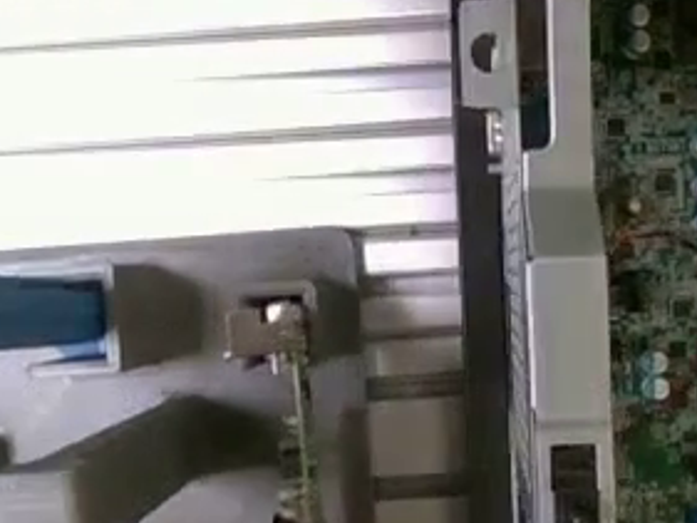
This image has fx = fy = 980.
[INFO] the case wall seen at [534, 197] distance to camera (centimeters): 21.5
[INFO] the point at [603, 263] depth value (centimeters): 20.0
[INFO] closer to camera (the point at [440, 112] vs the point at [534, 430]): point at [534, 430]
